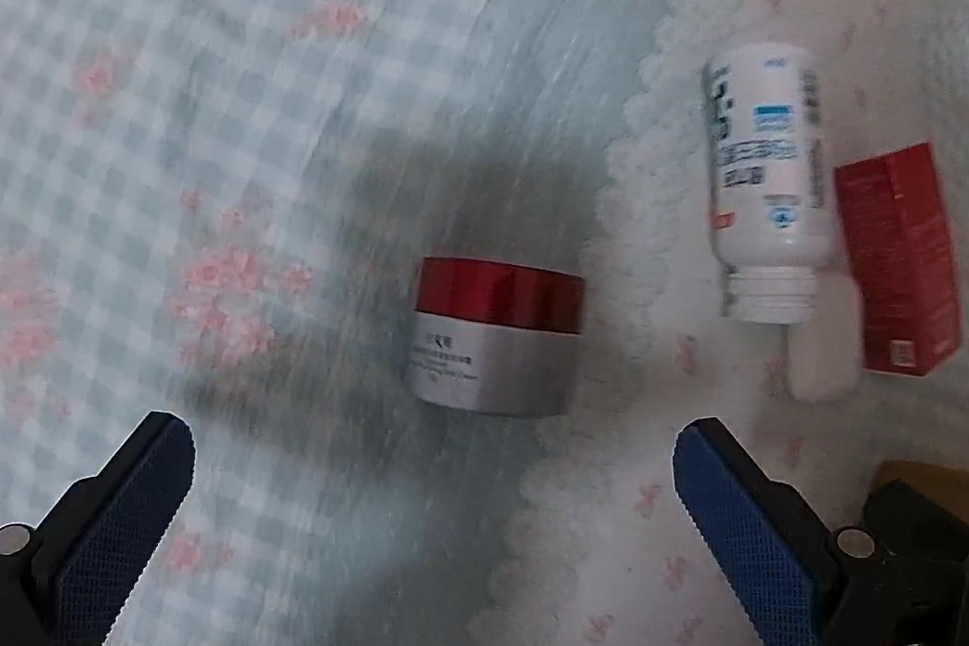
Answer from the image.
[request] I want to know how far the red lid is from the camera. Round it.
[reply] Around 0.15 m.
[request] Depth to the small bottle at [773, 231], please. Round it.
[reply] The camera is 0.17 m from the small bottle at [773, 231].
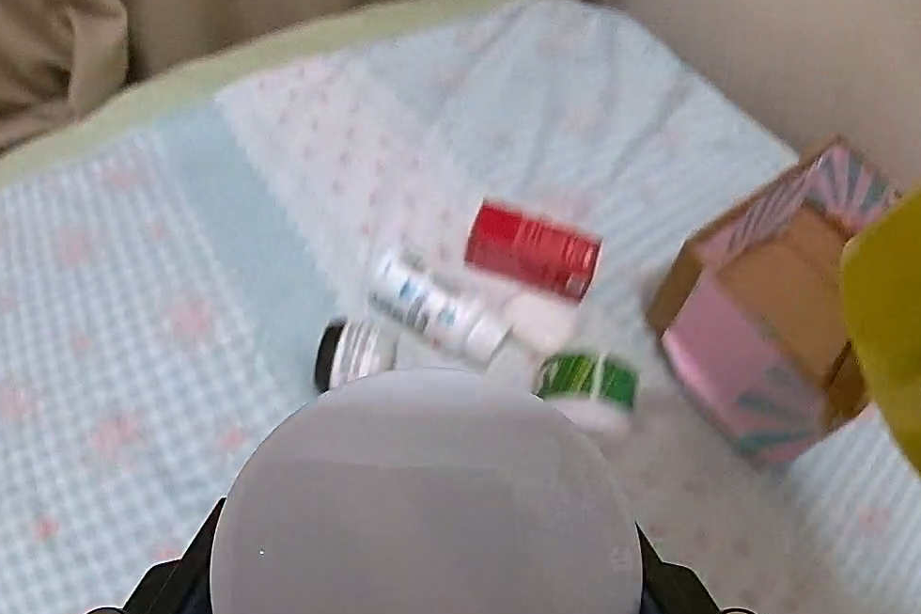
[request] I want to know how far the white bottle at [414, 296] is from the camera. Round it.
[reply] Around 0.41 m.
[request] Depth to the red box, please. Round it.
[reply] The camera is 0.43 m from the red box.
